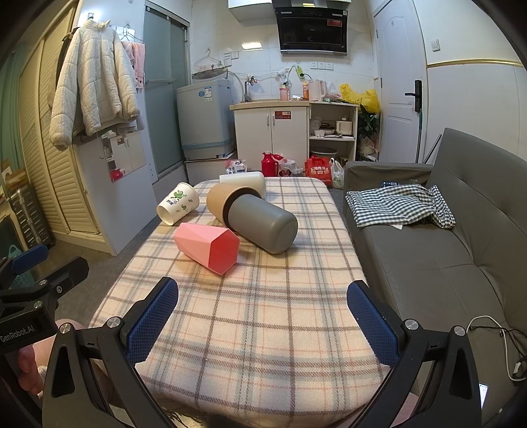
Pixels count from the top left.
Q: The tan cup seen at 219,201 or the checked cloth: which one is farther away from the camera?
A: The checked cloth
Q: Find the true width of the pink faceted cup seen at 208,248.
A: 5.8 centimeters
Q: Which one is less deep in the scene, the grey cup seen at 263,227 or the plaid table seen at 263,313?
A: The plaid table
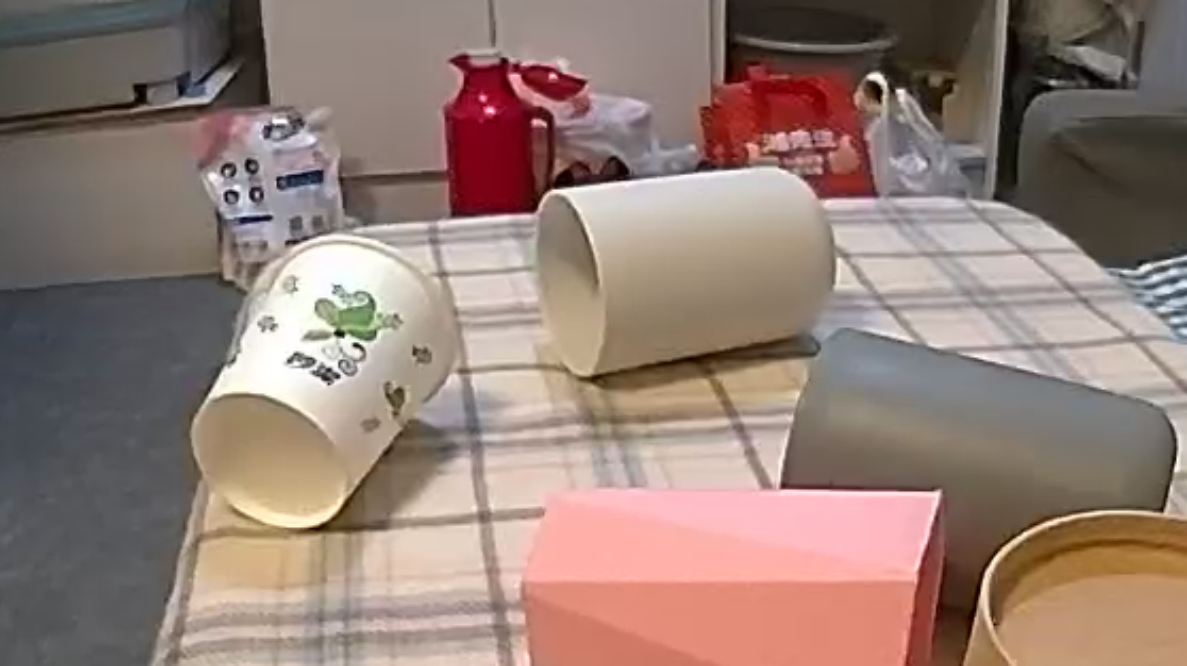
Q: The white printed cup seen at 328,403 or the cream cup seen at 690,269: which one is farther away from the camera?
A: The cream cup
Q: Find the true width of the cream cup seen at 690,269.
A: 6.9 centimeters
